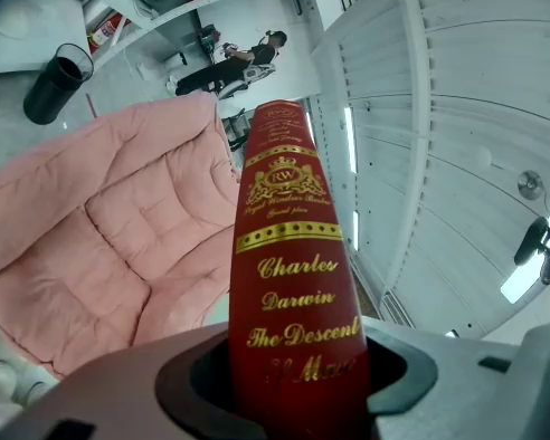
For this image, determine the depth of the point at (334, 91). Report lengths in meters. Roughly is fine.
It's roughly 3.33 m from the lens.
For this image, determine the depth of the point at (286, 295). Report lengths in meters. Roughly is fine.
It's roughly 0.07 m from the lens.
For this image, determine the depth of the point at (142, 221). Report lengths in meters. Roughly is fine.
It's roughly 0.51 m from the lens.
For this image, determine the depth of the point at (435, 295). Report lengths in meters. Roughly is fine.
It's roughly 1.83 m from the lens.
For this image, determine the depth of the point at (337, 89). Report lengths in meters. Roughly is fine.
It's roughly 2.90 m from the lens.
For this image, determine the depth of the point at (399, 333). Report lengths in meters. Roughly is fine.
It's roughly 0.06 m from the lens.
Along the viewing direction, how far away is the point at (228, 248)? Report lengths in meters. Roughly is fine.
The camera is 0.65 m from the point at (228, 248).
